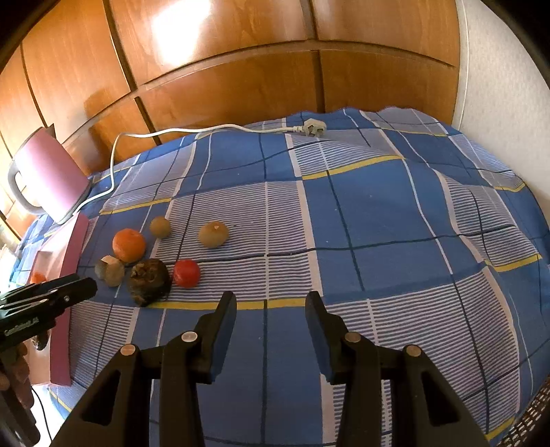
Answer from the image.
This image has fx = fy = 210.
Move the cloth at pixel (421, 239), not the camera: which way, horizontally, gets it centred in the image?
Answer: left
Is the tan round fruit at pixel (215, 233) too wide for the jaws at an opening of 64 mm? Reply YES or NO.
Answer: NO
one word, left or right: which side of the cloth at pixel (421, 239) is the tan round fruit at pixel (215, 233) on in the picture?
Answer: left
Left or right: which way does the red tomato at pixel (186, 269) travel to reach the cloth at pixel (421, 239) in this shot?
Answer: right
